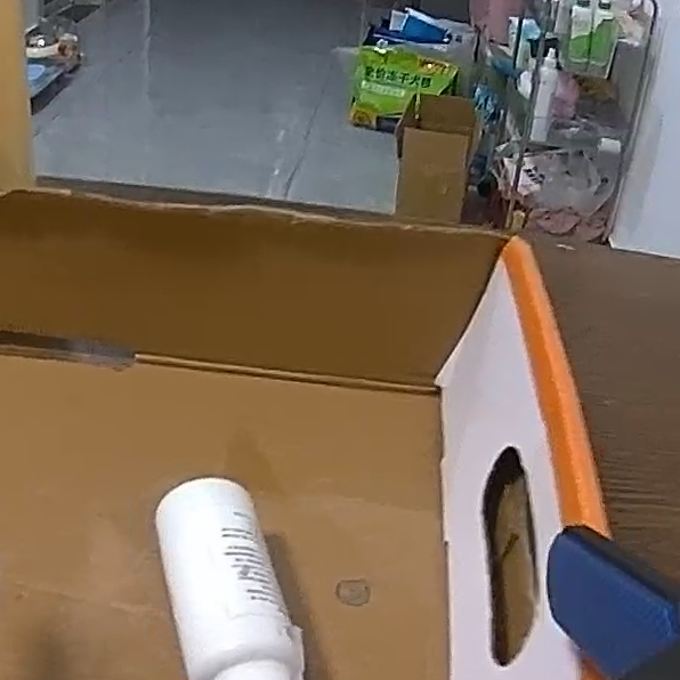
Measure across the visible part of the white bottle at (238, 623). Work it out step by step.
Real span ≈ 2.8 cm
Opposite edges: (177, 638), (289, 612)
Span in pixels = √((289 - 177)² + (638 - 612)²) = 115 px
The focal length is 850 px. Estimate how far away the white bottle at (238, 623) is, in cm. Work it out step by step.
Depth = focal length × real span / span in pixels = 850 × 2.8 / 115 = 20.7 cm
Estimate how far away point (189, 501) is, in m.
0.228
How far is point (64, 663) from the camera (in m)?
0.213
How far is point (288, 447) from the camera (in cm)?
29.1
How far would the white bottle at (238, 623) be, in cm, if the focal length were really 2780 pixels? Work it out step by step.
Depth = focal length × real span / span in pixels = 2780 × 2.8 / 115 = 67.7 cm
